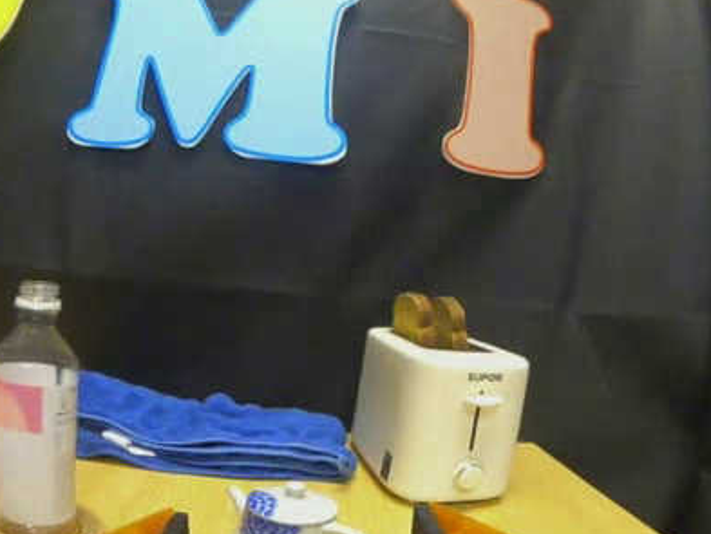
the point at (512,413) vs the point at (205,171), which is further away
The point at (205,171) is farther.
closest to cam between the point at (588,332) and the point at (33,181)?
the point at (33,181)
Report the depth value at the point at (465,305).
Maybe 0.760 m.
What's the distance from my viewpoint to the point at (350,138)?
Its depth is about 0.713 m.
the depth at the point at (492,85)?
Depth: 0.763 m.
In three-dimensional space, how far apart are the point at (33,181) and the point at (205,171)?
About 0.225 m, straight-line.
